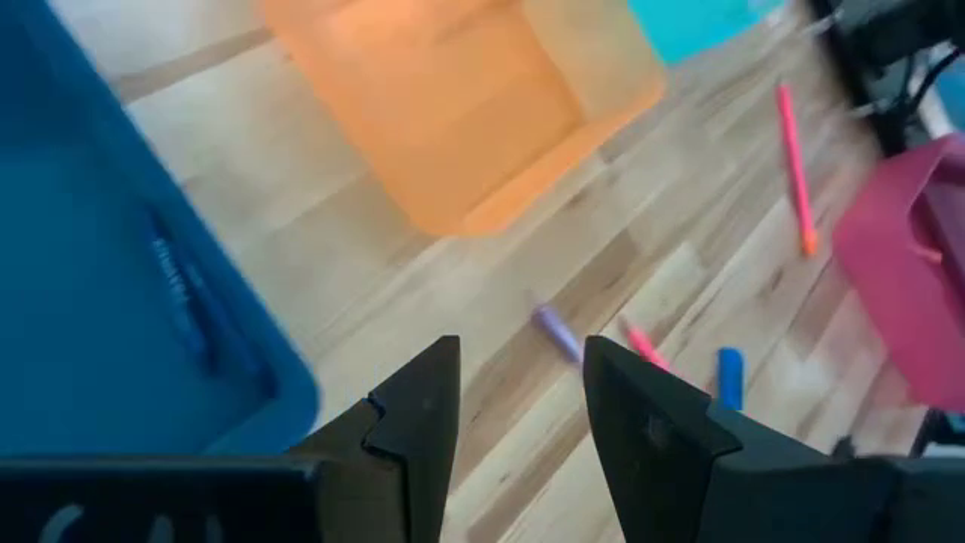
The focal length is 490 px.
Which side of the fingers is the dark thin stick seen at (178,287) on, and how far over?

Left 6.3 in

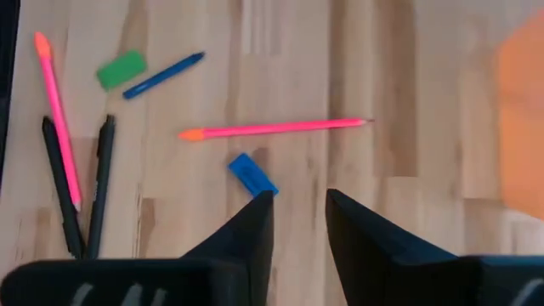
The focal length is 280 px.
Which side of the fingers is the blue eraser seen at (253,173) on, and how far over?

Left 1.3 in

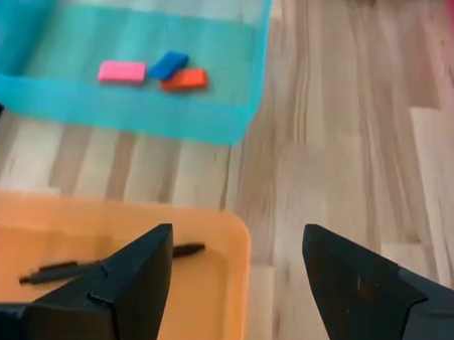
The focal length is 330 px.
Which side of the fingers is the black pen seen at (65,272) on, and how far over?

Left 5.1 in

